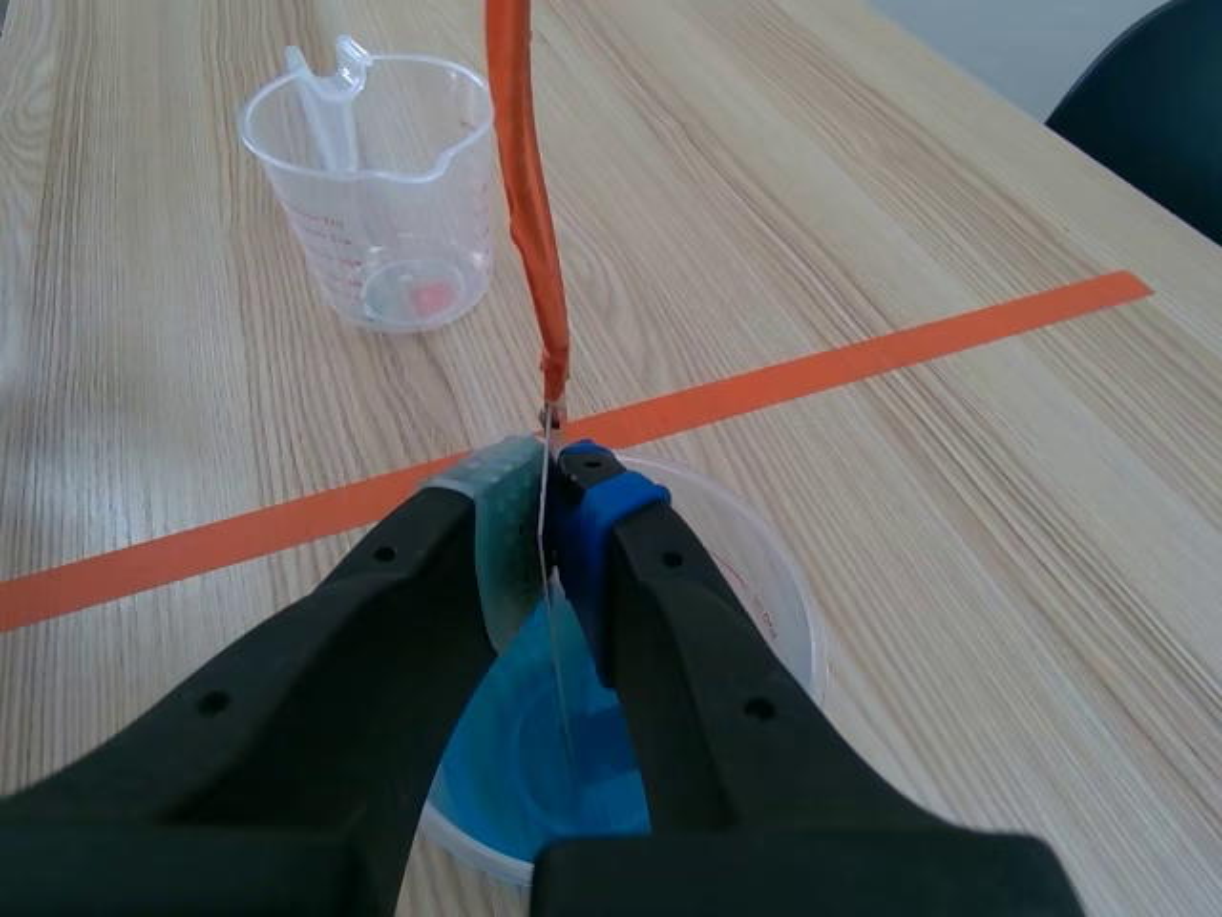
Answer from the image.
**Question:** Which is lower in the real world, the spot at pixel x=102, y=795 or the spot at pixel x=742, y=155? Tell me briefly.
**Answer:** The one that's lower is the spot at pixel x=742, y=155.

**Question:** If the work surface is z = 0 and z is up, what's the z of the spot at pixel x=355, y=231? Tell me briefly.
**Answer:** Measured up from the work surface, the spot at pixel x=355, y=231 is at 6.1 cm.

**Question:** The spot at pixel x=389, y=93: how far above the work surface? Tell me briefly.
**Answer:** The spot at pixel x=389, y=93 is 7.4 cm above the work surface.

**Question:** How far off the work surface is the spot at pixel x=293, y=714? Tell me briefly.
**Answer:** Measured up from the work surface, the spot at pixel x=293, y=714 is at 16.2 cm.

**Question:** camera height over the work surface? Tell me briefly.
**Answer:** The camera is 23.0 cm above the work surface.

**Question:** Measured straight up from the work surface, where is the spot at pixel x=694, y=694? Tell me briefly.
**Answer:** Relative to the work surface, the height of the spot at pixel x=694, y=694 is 16.3 cm.

